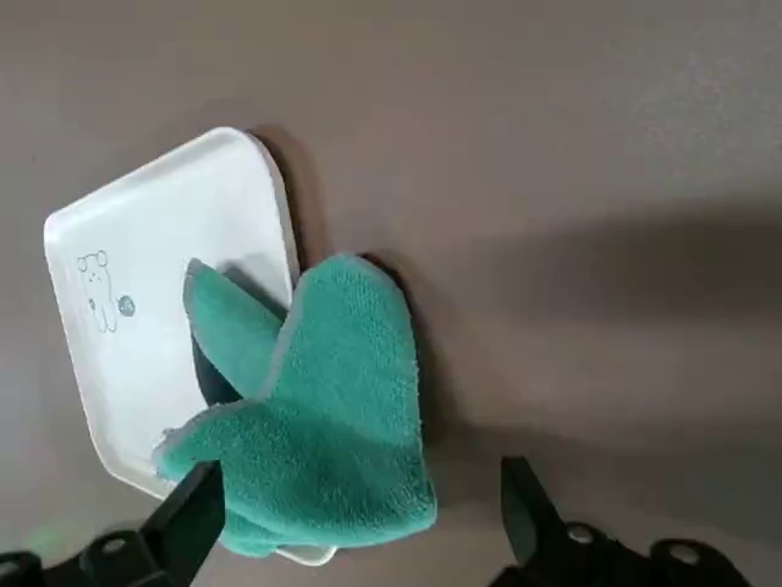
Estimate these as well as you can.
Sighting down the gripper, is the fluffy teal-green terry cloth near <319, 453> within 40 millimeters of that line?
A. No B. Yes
B. Yes
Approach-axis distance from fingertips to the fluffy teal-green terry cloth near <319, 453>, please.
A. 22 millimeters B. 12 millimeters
A. 22 millimeters
